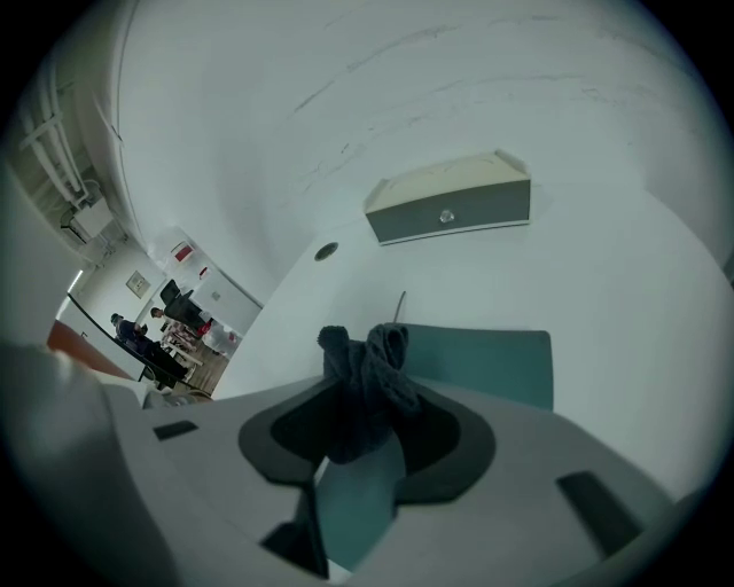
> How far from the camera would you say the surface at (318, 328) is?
Its depth is about 9 inches.
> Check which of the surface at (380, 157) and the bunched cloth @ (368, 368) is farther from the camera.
It would be the surface at (380, 157).
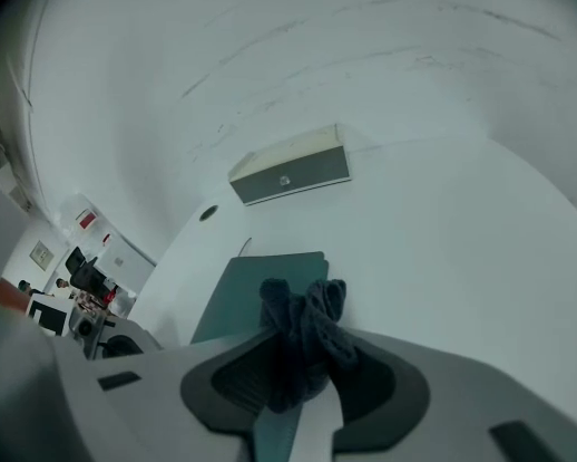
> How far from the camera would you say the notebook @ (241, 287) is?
Its depth is about 8 inches.
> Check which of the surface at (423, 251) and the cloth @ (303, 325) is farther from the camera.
It would be the surface at (423, 251).
